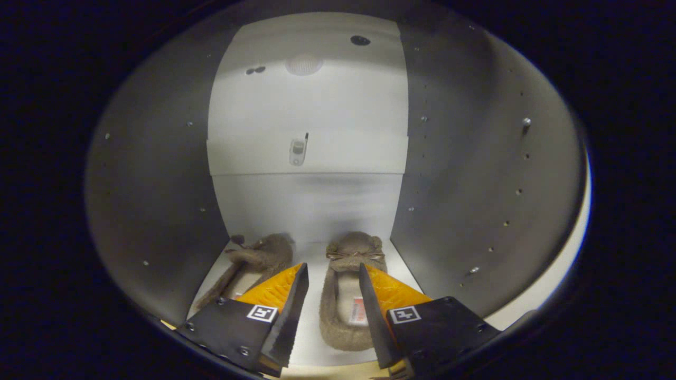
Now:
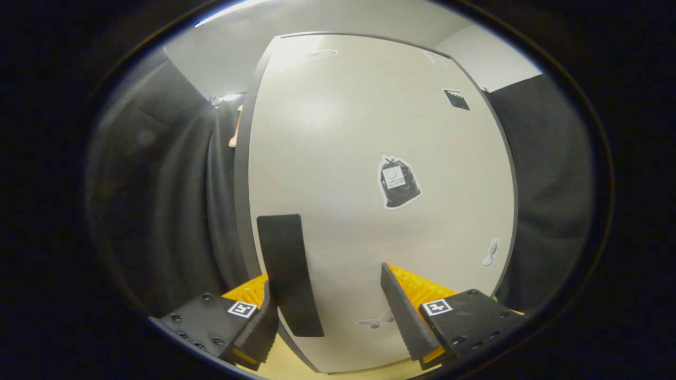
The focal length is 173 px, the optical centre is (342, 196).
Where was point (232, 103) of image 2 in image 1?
out of view
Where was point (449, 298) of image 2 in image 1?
on the gripper
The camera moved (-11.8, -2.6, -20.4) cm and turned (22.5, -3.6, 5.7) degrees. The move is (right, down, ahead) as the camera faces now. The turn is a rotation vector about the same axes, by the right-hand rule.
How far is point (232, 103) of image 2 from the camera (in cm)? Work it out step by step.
In image 1: out of view, so can't triangulate
Estimated depth ≈ 66.4 cm
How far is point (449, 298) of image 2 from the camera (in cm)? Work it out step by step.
In image 1: it moves with the camera, so can't triangulate
Estimated depth ≈ 6.8 cm
